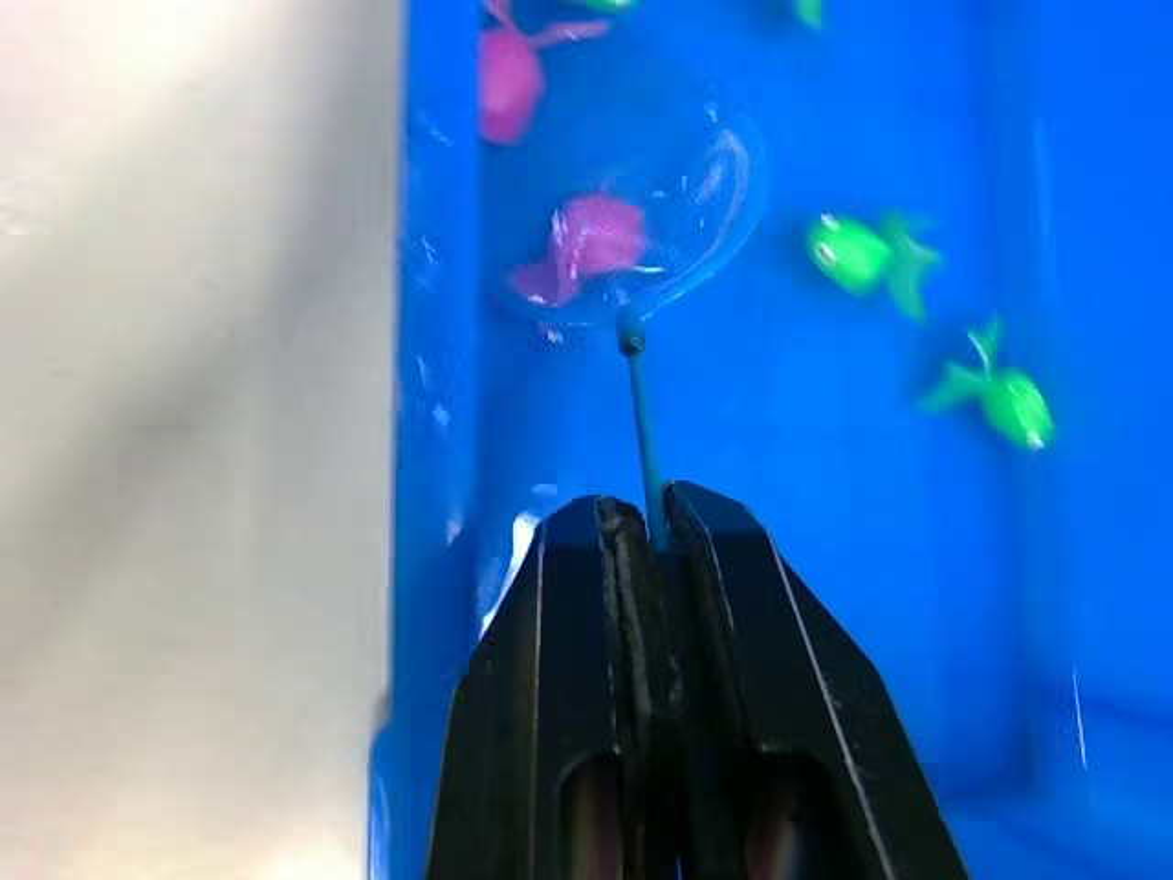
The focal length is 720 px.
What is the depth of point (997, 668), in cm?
18.1
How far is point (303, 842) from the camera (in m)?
0.15
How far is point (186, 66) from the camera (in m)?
0.16
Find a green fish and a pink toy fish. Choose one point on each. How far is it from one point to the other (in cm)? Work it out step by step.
Green fish: pixel (1016, 411), depth ≈ 17.9 cm
Pink toy fish: pixel (596, 233), depth ≈ 15.9 cm
Difference across the image ≈ 11.3 cm
Depth difference = 17.9 − 15.9 = 2.0 cm
Total distance = √(difference across the image² + depth difference²) = √(11.3² + 2.0²) = 11.5 cm
